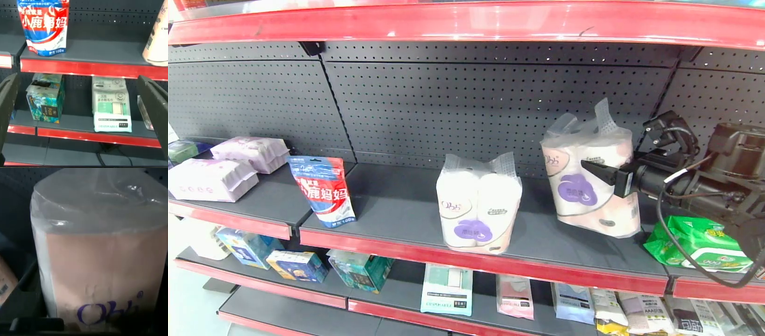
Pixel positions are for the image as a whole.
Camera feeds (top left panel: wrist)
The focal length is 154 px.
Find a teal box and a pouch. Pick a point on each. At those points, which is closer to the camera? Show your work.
Teal box: at (45, 97), depth ≈ 69.0 cm
Pouch: at (43, 25), depth ≈ 46.1 cm
Comparison: 46.1 < 69.0
Answer: pouch
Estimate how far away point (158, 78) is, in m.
0.458
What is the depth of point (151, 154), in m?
1.048
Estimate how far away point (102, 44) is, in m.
0.551
